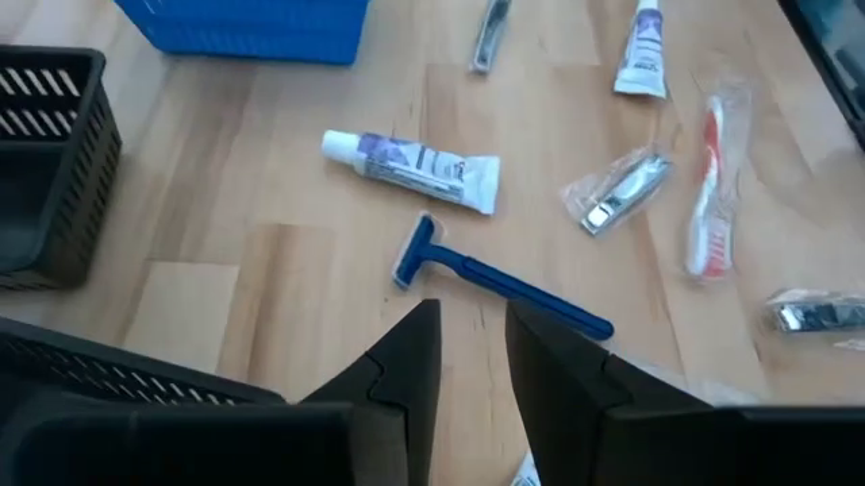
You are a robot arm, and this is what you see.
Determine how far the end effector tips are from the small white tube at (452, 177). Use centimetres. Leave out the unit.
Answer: 14.9
